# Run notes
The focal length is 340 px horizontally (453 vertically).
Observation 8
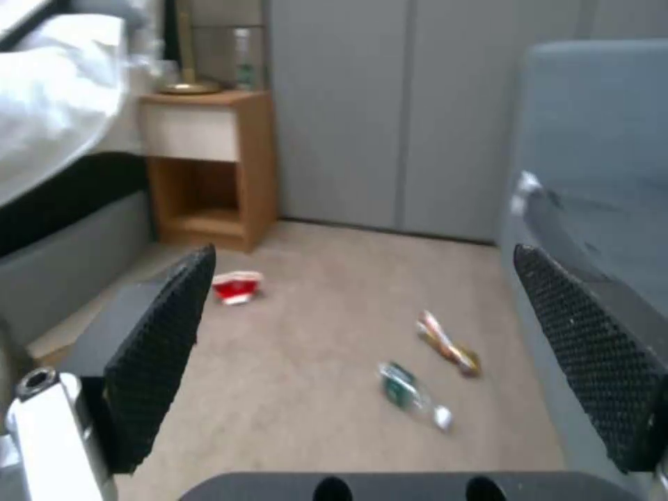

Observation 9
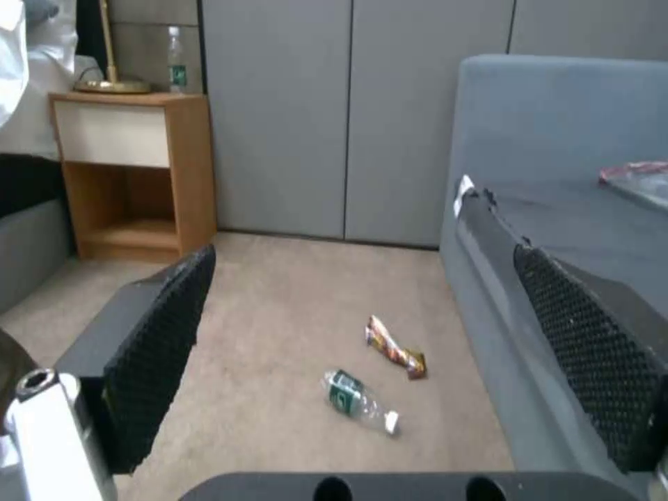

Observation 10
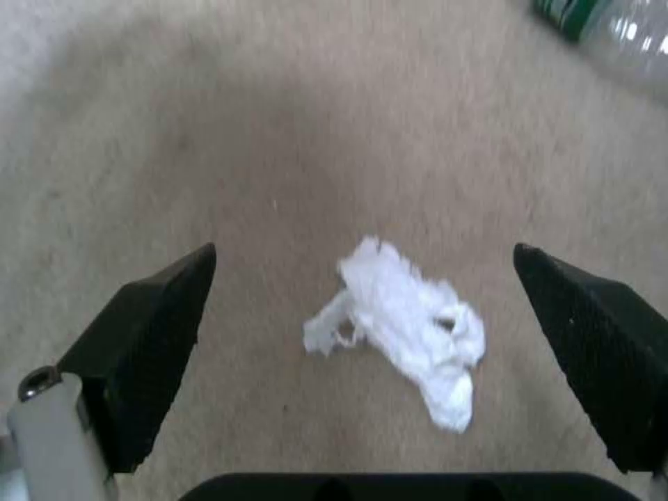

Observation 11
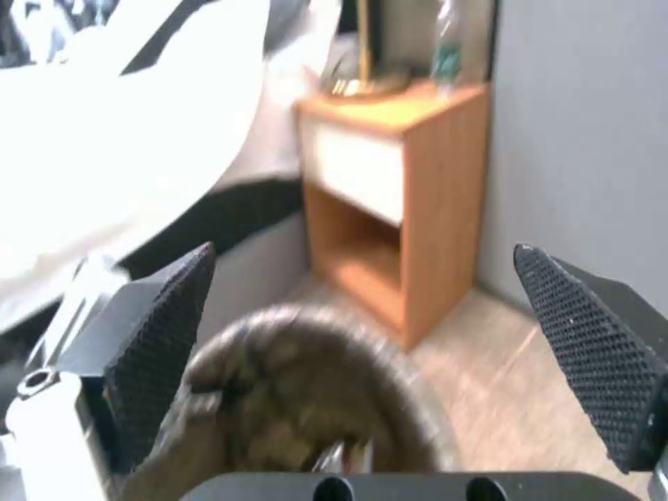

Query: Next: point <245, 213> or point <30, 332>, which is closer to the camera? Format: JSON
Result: {"estimate": "point <30, 332>"}
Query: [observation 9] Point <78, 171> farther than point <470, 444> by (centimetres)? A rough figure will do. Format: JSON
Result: {"estimate_cm": 54}
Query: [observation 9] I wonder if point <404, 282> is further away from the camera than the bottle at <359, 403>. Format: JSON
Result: {"estimate": true}
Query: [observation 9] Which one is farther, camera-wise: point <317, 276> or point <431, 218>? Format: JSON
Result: {"estimate": "point <431, 218>"}
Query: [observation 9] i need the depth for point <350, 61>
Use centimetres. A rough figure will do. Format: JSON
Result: {"estimate_cm": 127}
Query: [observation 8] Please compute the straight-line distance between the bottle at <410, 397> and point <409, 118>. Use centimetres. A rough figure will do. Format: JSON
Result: {"estimate_cm": 89}
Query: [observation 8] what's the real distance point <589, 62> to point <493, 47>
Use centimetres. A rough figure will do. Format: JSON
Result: {"estimate_cm": 30}
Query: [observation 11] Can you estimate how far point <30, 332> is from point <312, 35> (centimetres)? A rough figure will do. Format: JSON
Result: {"estimate_cm": 78}
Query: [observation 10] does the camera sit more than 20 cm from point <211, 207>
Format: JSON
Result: {"estimate": true}
